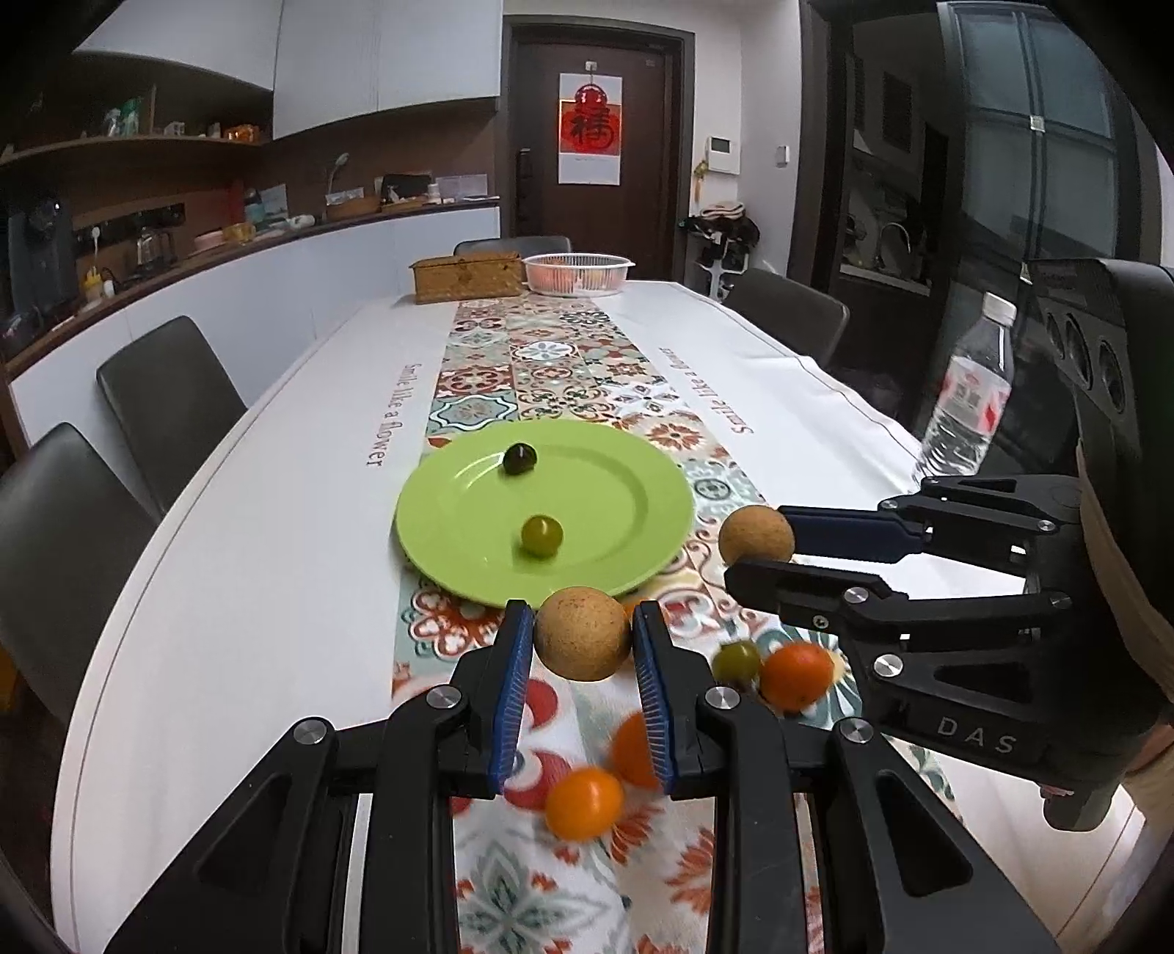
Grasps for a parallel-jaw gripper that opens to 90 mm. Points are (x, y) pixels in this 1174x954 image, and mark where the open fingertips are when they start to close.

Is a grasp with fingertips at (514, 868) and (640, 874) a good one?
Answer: No

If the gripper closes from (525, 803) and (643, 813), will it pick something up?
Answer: Yes

